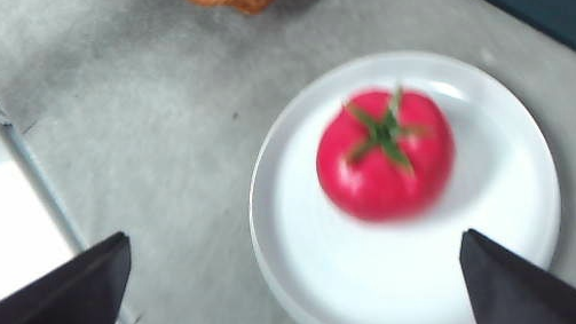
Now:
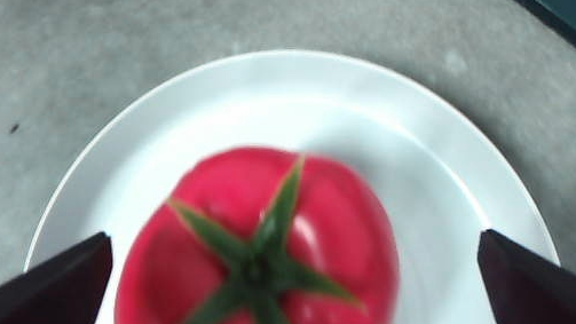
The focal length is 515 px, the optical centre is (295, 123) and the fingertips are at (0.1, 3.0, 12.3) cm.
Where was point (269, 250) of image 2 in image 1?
[389, 124]
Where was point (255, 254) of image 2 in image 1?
[383, 125]
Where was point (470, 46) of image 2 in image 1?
[496, 47]
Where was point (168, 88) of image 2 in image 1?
[326, 80]
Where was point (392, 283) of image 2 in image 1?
[451, 147]
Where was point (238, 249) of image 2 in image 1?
[375, 123]
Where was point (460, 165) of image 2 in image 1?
[492, 106]
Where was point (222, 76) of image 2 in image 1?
[355, 72]
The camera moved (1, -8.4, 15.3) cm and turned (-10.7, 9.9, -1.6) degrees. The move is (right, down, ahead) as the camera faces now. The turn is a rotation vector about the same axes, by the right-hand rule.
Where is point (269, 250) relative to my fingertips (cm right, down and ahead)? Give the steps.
Same point in image 1: (389, 124)
Lens distortion: small
With the camera's turn undone = (389, 124) rotated by (10.7, -9.9, 1.6) degrees = (301, 29)
Shift in y = 29 − 250 = -221 px
Pixels from centre = 29 − 123 = -94 px
Depth = (focal length × move down − pixels from centre × move ahead) / shift = (515 × (-8.4) − (-94) × 15.3) / (-221) = (-4326 − (-1438.2)) / (-221) = -2887.8 / (-221) = 13.1 cm
Right of the camera = (x − centre x) × depth / focal length = (269 − 295) × 13.1 / 515 = -0.7 cm
Down from the camera = (y − centre y) × depth / focal length = (250 − 123) × 13.1 / 515 = 3.2 cm
Offset = (right, down, depth) − fingertips = (-0.7, 3.2, 13.1) − (0.1, 3.0, 12.3) = (-0.8, 0.2, 0.8) cm
If I closed now, would that point be between the fingertips? maybe
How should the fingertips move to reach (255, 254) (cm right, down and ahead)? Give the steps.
Same point in image 1: (383, 125)
Lens distortion: small
With the camera's turn undone = (383, 125) rotated by (10.7, -9.9, 1.6) degrees = (295, 29)
Shift in y = 29 − 254 = -225 px
Pixels from centre = 29 − 123 = -94 px
Depth = (focal length × move down − pixels from centre × move ahead) / shift = (515 × (-8.4) − (-94) × 15.3) / (-225) = (-4326 − (-1438.2)) / (-225) = -2887.8 / (-225) = 12.8 cm
Right of the camera = (x − centre x) × depth / focal length = (255 − 295) × 12.8 / 515 = -1.0 cm
Down from the camera = (y − centre y) × depth / focal length = (254 − 123) × 12.8 / 515 = 3.3 cm
Offset = (right, down, depth) − fingertips = (-1.0, 3.3, 12.8) − (0.1, 3.0, 12.3) = (-1.1, 0.3, 0.5) cm
If I closed now, would that point be between the fingertips? yes
